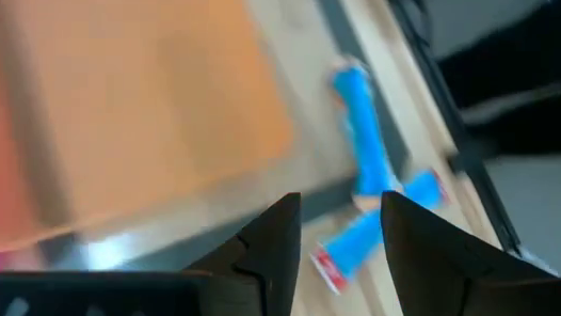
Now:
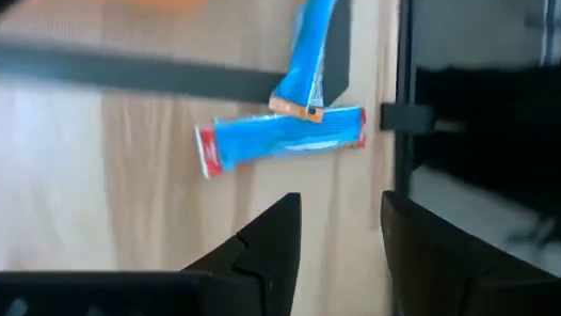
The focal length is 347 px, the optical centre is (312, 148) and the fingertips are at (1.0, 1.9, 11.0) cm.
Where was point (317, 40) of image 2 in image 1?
[371, 136]
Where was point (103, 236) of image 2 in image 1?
out of view
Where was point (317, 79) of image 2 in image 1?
[387, 167]
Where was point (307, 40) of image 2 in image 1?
[364, 139]
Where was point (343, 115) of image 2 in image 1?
[420, 182]
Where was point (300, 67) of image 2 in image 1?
[368, 165]
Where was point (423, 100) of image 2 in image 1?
[477, 134]
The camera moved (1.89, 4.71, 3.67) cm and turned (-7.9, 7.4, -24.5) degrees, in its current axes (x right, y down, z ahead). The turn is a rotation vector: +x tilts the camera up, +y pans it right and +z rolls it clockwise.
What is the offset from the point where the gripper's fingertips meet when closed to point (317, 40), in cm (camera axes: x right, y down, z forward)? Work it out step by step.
In image 1: (371, 136)
Lens distortion: small
Without the rotation = (371, 136) rotated by (7.9, -7.4, 24.5) degrees = (337, 106)
Parallax in y = 106 − 40 = 66 px
Pixels from centre = 106 − 148 = -42 px
Depth = (focal length × move down − pixels from centre × move ahead) / parallax = (347 × 4.71 − (-42) × 3.67) / 66 = (1634.37 − (-154.14)) / 66 = 1788.51 / 66 = 27.1 cm
Right of the camera = (x − centre x) × depth / focal length = (317 − 312) × 27.1 / 347 = 0.4 cm
Down from the camera = (y − centre y) × depth / focal length = (40 − 148) × 27.1 / 347 = -8.4 cm
From the fingertips = (right, down, depth) − fingertips = (0.4, -8.4, 27.1) − (1.0, 1.9, 11.0) = (-0.6, -10.3, 16.1) cm
Between the fingers? no
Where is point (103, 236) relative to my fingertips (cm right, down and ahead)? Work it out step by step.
In image 1: out of view, so can't triangulate
Depth by eye ≈ 23.1 cm
Right of the camera ≈ -14.1 cm
Down from the camera ≈ 6.0 cm
From the fingertips = (right, down, depth) − fingertips = (-14.1, 6.0, 23.1) − (1.0, 1.9, 11.0) = (-15.1, 4.1, 12.1) cm
Between the fingers? no
